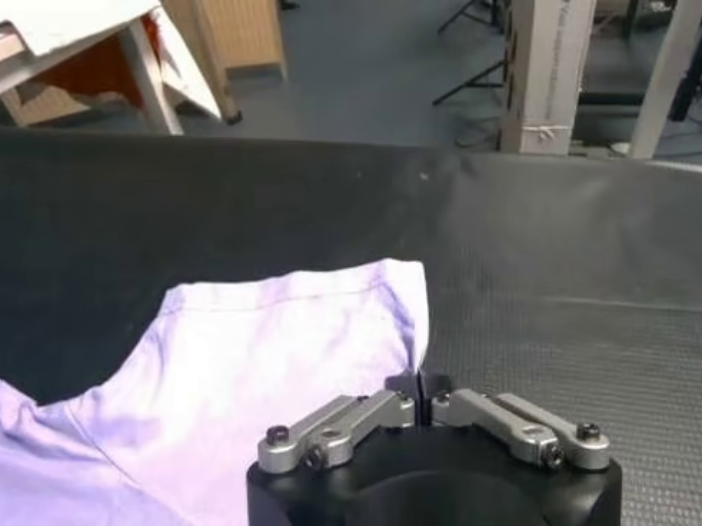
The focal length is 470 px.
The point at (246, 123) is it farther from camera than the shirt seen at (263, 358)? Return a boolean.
true
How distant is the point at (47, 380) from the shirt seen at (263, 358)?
about 11.2 cm
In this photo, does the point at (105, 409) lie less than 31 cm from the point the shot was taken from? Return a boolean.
true
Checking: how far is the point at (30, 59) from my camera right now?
about 75.1 cm
